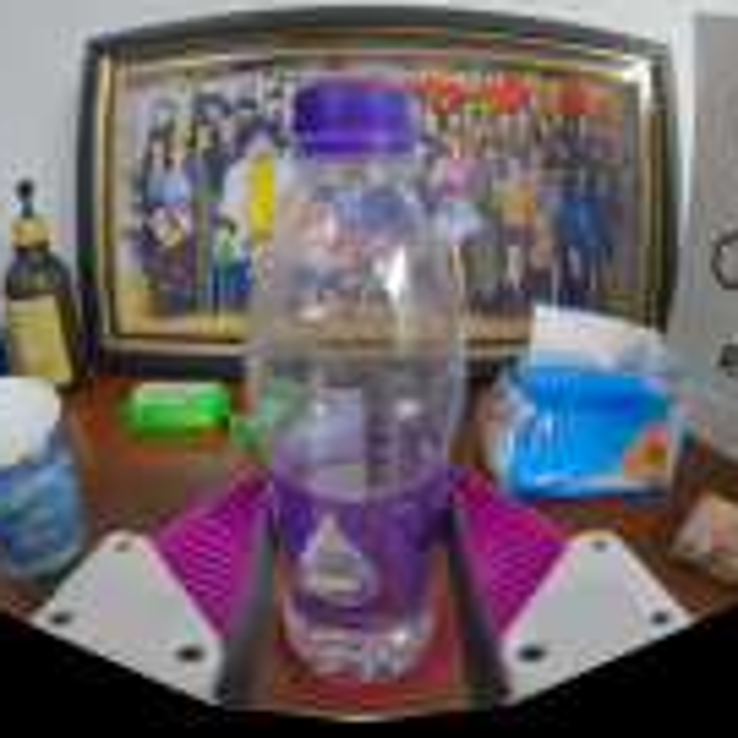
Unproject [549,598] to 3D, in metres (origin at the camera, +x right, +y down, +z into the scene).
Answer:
(0.035, 0.047, 0.082)

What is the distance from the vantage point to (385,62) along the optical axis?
0.37 m

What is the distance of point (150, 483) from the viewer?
1.015 ft

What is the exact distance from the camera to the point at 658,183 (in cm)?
39.0

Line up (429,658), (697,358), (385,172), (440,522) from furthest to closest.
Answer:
(697,358), (429,658), (440,522), (385,172)

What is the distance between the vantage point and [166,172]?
396 millimetres

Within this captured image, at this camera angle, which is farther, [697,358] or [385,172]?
[697,358]

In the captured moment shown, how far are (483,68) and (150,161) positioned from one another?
0.33 metres

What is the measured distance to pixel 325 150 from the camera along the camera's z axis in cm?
9.2

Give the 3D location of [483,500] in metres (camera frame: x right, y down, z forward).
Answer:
(0.032, 0.037, 0.128)

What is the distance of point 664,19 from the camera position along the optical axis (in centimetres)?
35.9

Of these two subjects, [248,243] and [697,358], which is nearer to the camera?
[697,358]

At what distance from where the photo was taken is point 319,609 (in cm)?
13.9

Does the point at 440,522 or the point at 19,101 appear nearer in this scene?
the point at 440,522

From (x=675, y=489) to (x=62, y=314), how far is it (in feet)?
1.74

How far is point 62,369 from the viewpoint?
38.4cm

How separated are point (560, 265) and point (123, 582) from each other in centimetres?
43.2

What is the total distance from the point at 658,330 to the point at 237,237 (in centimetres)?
42.2

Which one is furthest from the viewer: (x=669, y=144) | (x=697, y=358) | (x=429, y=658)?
(x=669, y=144)

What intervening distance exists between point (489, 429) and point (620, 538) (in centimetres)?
12.5

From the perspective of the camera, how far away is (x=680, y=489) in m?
0.29

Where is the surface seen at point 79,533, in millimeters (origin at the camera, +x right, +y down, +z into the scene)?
(-151, 94, 208)

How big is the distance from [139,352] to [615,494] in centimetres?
42.8
